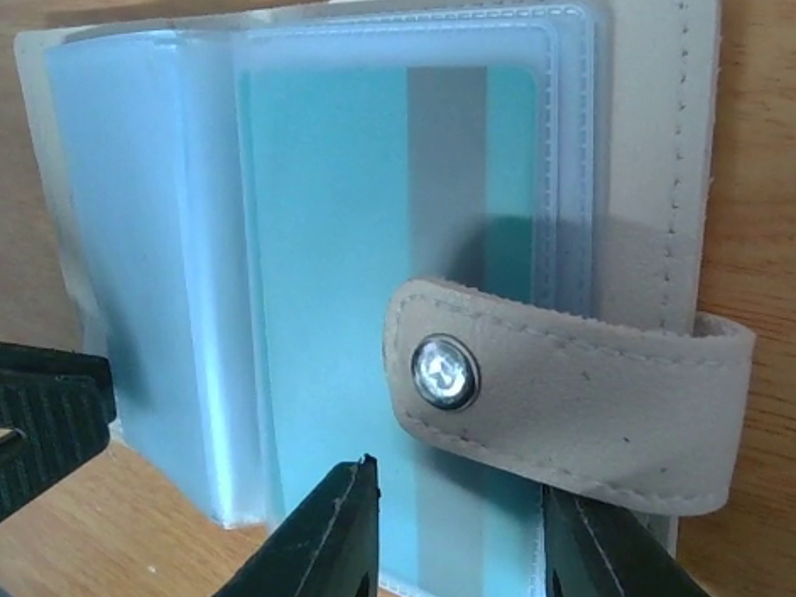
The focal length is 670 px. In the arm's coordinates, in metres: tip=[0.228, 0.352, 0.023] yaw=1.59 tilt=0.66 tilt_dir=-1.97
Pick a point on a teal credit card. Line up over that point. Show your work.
Teal credit card: pixel (387, 175)
Going straight down, the gripper lands at: (478, 485)
Error right in the image: about -0.014 m
Error up in the image: about 0.045 m
Image right, in the arm's axes = (cos(yaw), sin(yaw)) = (cos(1.59), sin(1.59)) = (-0.019, 1.000)
Image up, in the arm's axes = (-sin(yaw), cos(yaw)) = (-1.000, -0.019)
Move = error right * image right + error up * image up = -0.014 * (-0.019, 1.000) + 0.045 * (-1.000, -0.019) = (-0.045, -0.015) m
Goal = tip + move = (0.228, 0.352) + (-0.045, -0.015) = (0.183, 0.337) m
Length of the move = sqrt((-0.045)^2 + (-0.015)^2) = 0.047 m
Lined up to begin with (within 0.02 m)? 0.047 >= 0.02, so no
